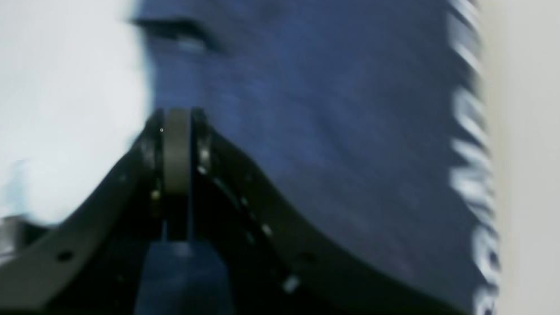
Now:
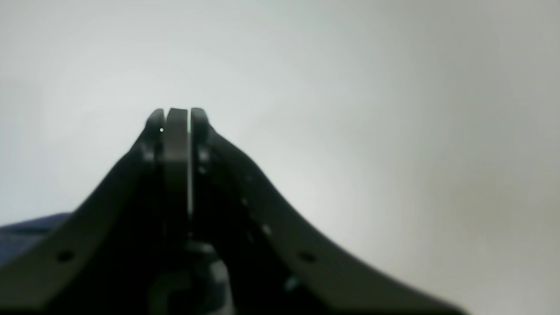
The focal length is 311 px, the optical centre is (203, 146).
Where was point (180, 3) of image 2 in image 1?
out of view
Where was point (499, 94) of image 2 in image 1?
out of view
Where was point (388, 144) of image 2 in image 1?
out of view
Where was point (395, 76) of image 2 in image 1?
out of view
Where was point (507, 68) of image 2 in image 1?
out of view
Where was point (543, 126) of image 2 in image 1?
out of view
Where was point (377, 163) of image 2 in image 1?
out of view
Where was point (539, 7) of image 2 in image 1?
out of view
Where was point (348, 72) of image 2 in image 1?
out of view
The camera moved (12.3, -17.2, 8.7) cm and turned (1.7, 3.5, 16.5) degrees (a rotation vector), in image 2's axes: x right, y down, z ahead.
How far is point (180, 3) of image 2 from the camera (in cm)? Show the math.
In image 1: out of view, so can't triangulate
Depth by eye ≈ 14.9 cm
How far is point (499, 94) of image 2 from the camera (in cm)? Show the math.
In image 1: out of view, so can't triangulate
Depth by eye ≈ 12.5 cm
